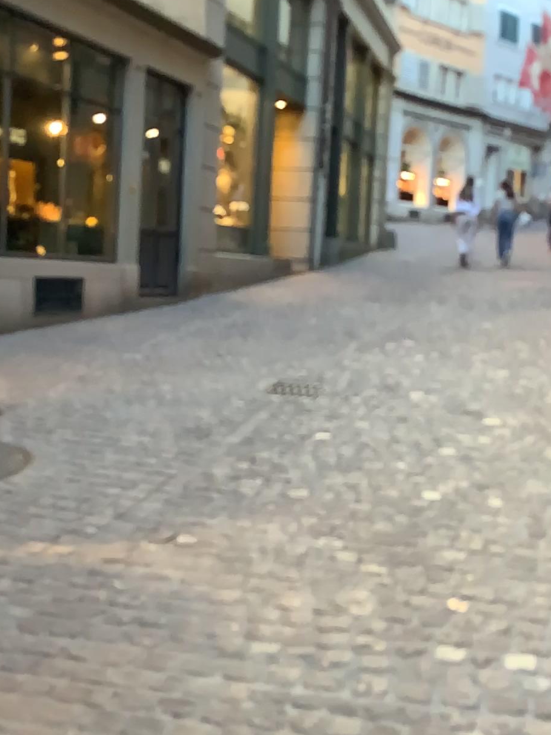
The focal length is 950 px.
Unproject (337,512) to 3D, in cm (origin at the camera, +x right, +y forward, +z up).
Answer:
(25, 380, -57)

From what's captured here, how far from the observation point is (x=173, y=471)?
170 inches

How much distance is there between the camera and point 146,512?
3800mm

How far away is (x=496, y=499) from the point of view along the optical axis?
12.9ft

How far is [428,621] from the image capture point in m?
2.84

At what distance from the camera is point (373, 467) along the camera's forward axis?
437cm

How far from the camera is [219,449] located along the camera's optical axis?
15.3ft

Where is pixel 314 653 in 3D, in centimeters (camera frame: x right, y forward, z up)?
(11, 267, -79)

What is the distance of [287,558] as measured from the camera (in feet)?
11.0

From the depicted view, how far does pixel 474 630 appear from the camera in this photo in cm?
278

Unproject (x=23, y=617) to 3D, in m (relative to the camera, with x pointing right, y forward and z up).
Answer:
(-0.74, 2.91, -0.74)

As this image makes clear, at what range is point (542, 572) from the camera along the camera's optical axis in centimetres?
319
